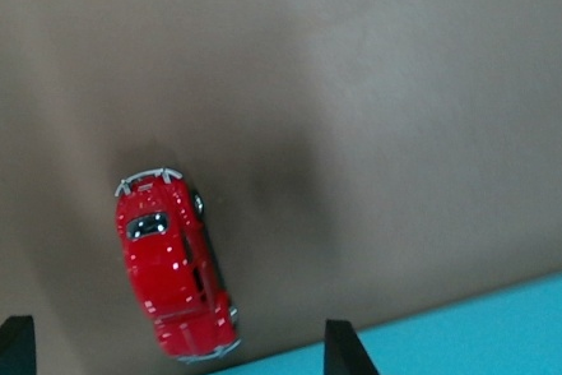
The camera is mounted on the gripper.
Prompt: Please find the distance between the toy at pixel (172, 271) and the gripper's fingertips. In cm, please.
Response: 8.1 cm.

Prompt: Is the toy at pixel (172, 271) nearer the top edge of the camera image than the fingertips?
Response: Yes.

